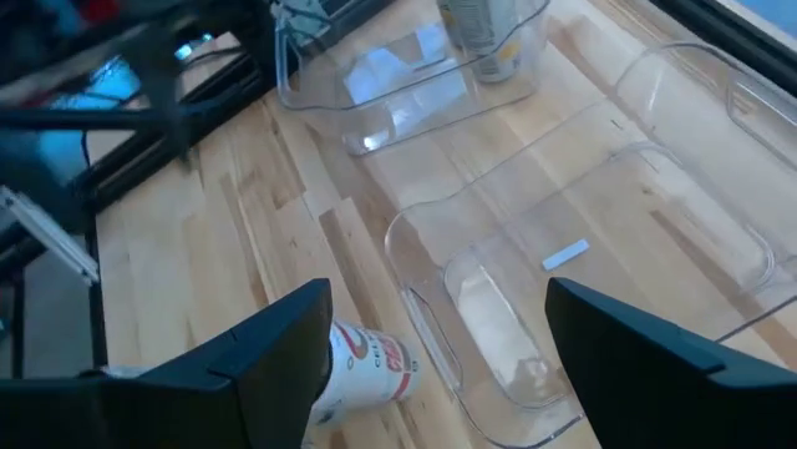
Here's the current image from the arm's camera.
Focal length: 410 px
Q1. how much do i slide the jaws over and up or down so they're lined up on the white can seen at 375,374
Answer in a sentence.
A1. In the plane normal to the approach direction, the tool must move to align with the white can seen at 375,374 by 31 millimeters to the left and 130 millimeters down.

Q2. If the gripper moves 200 millimeters in the direction it points, is it still short of the white can seen at 375,374, or not? Return a boolean.
A2. false

